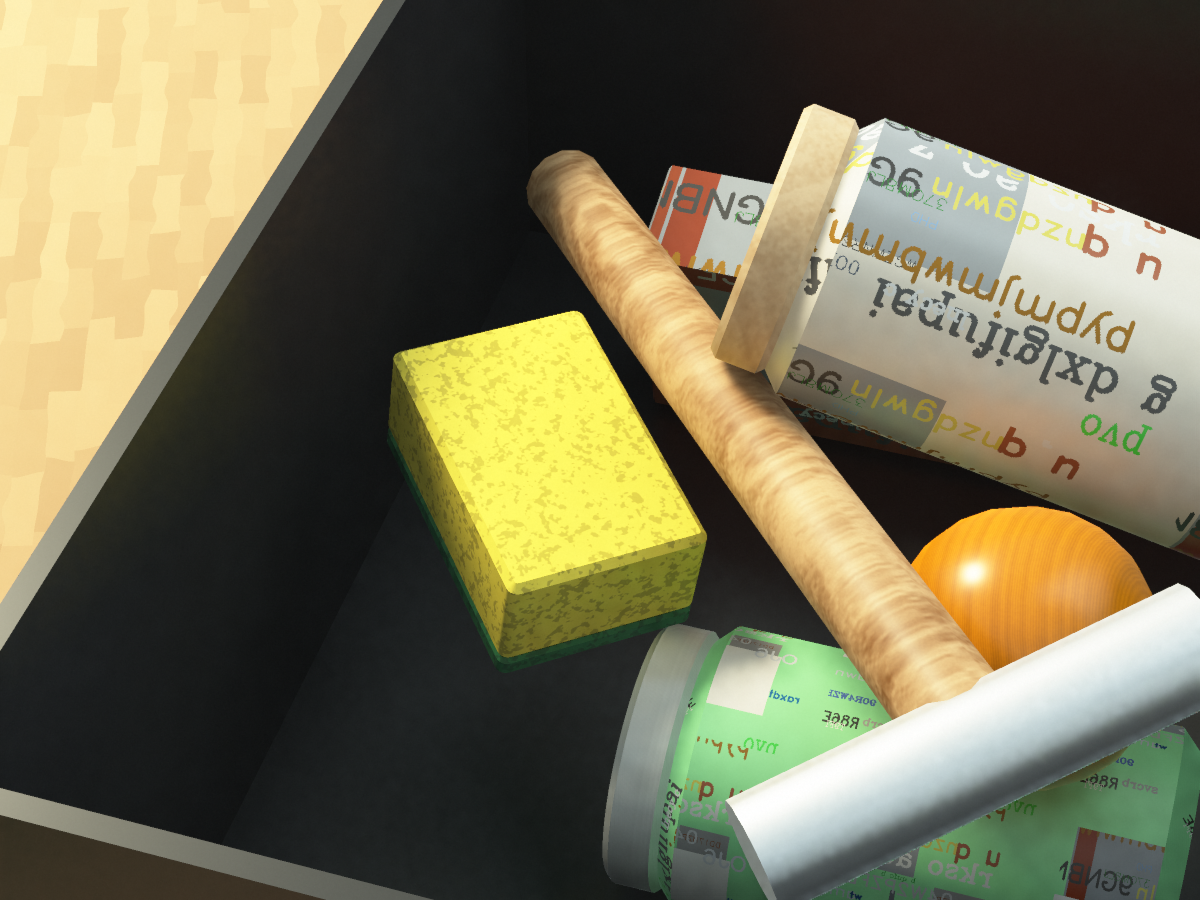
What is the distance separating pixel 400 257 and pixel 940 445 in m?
0.20

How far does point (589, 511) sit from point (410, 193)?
148mm

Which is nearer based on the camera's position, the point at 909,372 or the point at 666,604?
the point at 909,372

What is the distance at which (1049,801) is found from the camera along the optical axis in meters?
0.61

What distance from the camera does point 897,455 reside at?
80.5cm

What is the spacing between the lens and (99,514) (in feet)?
1.85

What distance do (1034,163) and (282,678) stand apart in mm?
294

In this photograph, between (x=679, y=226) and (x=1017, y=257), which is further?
(x=679, y=226)

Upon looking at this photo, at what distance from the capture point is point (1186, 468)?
60.0 centimetres

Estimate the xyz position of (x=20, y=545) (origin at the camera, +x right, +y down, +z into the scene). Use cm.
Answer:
(-18.3, 3.0, 78.0)

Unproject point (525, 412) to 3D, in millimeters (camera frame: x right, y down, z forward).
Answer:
(-20, -10, 657)

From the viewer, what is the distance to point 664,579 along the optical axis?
64.3cm

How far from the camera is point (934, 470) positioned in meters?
0.80

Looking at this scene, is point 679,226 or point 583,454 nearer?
point 583,454

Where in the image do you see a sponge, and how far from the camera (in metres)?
[543, 490], 0.640 metres

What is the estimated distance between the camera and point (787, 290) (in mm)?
604

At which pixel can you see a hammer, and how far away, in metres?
(866, 599), 0.562 metres

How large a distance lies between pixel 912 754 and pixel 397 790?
228mm

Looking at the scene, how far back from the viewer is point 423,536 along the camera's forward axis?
779 millimetres
